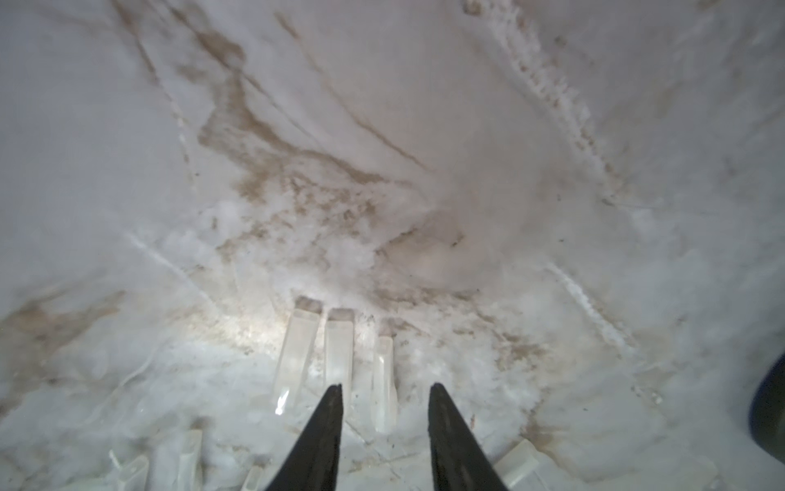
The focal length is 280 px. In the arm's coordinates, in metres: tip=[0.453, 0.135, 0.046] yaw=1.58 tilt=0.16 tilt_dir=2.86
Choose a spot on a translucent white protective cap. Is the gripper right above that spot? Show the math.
Translucent white protective cap: at (303, 321)
Where the gripper would land: (385, 346)
Gap right in the image ~ -0.034 m
Gap up in the image ~ 0.014 m
Image right, in the arm's axes = (cos(yaw), sin(yaw)) = (cos(1.58), sin(1.58)) = (-0.009, 1.000)
Image up, in the arm's axes = (-sin(yaw), cos(yaw)) = (-1.000, -0.009)
Move = gap right * image right + gap up * image up = -0.034 * (-0.009, 1.000) + 0.014 * (-1.000, -0.009) = (-0.014, -0.034) m
Goal = tip + move = (0.453, 0.135) + (-0.014, -0.034) = (0.439, 0.101) m
Distance to move = sqrt((-0.014)**2 + (-0.034)**2) = 0.037 m
Lined up (within 0.02 m)? 0.037 >= 0.02, so no
